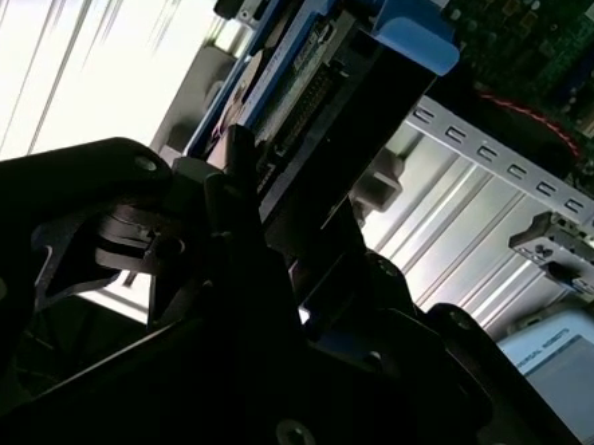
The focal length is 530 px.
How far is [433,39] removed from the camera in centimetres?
11.7

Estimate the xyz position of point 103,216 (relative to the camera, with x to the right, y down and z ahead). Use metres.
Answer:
(-0.038, -0.001, 0.101)

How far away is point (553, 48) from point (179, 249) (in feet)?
1.358

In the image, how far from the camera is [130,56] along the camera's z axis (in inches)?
16.79

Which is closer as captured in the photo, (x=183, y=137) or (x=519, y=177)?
(x=519, y=177)

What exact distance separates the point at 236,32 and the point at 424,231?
0.262 metres

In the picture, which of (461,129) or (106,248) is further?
(461,129)

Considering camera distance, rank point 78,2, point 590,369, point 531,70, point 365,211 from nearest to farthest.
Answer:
point 78,2 < point 531,70 < point 365,211 < point 590,369

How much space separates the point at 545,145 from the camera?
0.313 metres

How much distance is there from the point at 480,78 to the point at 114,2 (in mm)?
299

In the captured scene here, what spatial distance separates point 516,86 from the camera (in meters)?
0.445

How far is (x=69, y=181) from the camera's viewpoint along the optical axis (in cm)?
9.0

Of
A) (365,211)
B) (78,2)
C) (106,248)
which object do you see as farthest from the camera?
(365,211)

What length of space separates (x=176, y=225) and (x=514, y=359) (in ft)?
1.841

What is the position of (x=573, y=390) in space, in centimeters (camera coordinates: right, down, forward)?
(30.5, 18.7, 61.8)

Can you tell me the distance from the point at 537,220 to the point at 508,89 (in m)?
0.122

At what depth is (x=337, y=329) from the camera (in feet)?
0.393

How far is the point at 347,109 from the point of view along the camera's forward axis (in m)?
0.128

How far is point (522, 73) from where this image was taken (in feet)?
1.440

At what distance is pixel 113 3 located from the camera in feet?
1.325

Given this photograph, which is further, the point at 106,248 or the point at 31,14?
the point at 31,14

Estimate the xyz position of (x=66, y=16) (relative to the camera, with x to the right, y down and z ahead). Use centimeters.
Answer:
(-18.5, -16.5, 40.6)
